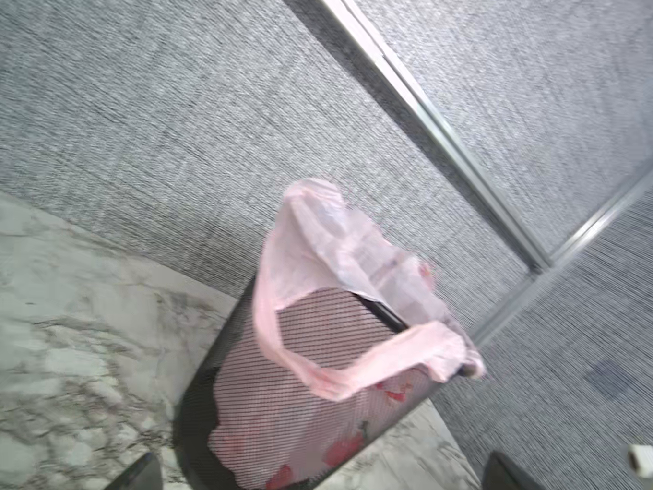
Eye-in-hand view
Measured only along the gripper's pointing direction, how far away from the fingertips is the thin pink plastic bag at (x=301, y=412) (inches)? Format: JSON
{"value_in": 5.1}
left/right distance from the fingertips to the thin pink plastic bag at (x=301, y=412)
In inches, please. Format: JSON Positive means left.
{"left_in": 0.5}
